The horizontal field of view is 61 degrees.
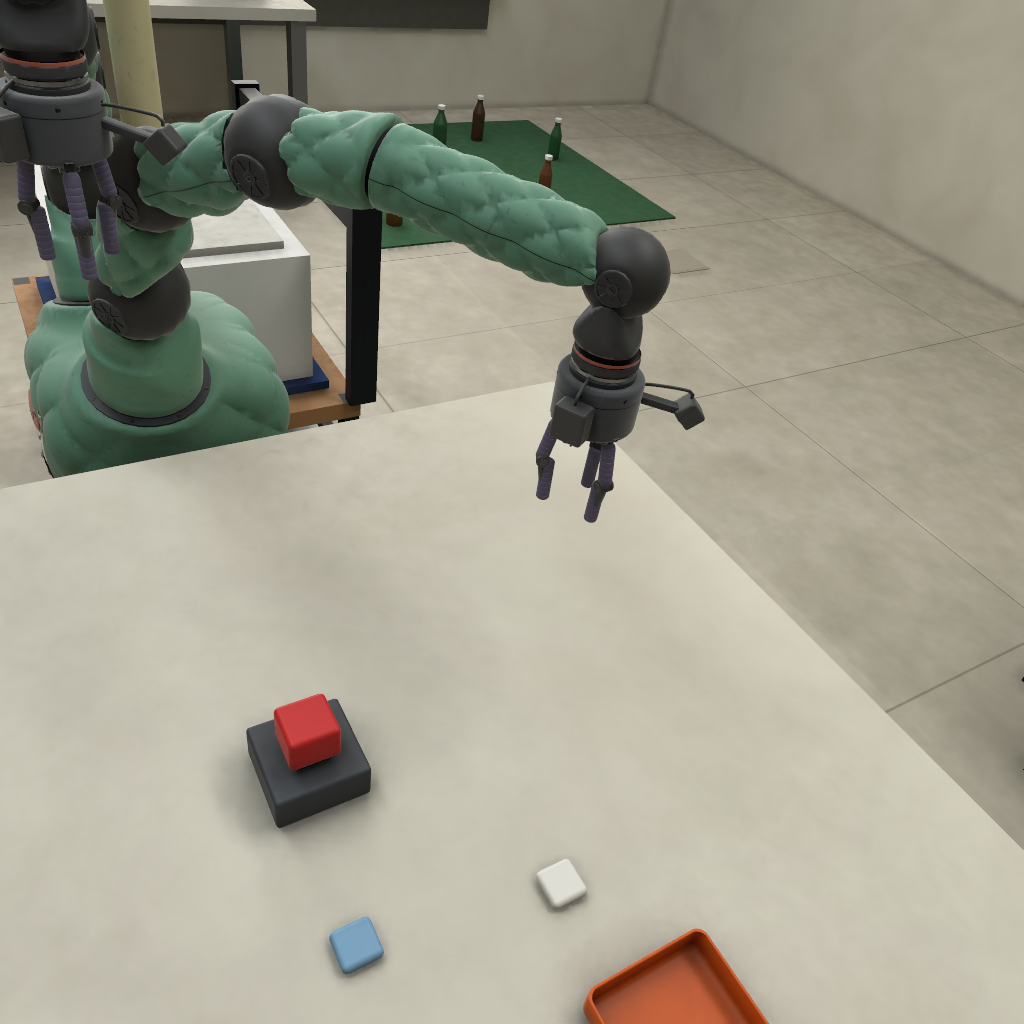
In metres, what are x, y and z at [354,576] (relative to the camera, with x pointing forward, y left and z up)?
(1.031, 0.186, -0.076)

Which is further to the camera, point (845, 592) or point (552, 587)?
point (845, 592)

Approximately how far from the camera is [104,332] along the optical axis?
105.4 centimetres

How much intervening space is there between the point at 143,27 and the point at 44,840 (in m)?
0.906

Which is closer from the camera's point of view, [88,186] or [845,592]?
[88,186]

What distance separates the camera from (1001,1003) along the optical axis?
744 millimetres

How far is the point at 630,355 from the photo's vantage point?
0.770m

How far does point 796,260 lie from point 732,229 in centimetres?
36.7

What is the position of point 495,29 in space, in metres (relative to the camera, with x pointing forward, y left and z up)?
(4.822, 0.091, 2.672)

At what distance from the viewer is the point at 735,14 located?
4.838 m

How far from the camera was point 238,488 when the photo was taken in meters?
1.124

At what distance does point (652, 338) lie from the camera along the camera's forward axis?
316.8cm

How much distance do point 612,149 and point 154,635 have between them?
14.820 feet

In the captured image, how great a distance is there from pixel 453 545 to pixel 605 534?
0.671 ft

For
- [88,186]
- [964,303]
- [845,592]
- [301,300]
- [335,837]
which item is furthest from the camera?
[964,303]

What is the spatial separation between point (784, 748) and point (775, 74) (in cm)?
473.1

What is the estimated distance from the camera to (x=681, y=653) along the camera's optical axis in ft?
3.293

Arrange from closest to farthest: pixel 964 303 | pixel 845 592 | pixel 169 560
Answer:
pixel 169 560
pixel 845 592
pixel 964 303

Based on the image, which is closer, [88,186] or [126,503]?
[126,503]

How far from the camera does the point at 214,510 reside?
1.086 m

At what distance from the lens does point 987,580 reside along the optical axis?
235.4 centimetres

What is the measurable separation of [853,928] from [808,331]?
2936mm

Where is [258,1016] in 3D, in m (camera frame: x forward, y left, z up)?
(0.663, 0.193, -0.384)
